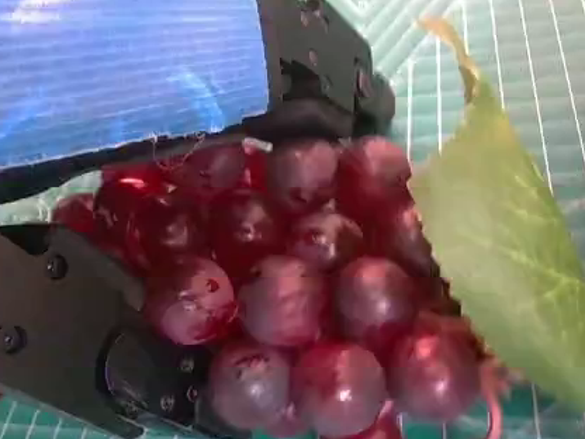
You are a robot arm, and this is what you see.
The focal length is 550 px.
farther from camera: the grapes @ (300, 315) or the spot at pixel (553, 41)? the spot at pixel (553, 41)
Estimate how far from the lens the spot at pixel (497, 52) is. 20.3 centimeters
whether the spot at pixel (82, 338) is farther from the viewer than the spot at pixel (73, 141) yes
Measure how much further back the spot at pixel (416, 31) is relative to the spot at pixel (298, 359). 12.6 centimeters
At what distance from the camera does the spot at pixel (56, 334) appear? 8.2 centimeters
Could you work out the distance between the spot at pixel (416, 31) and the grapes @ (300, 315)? 16.4 centimeters
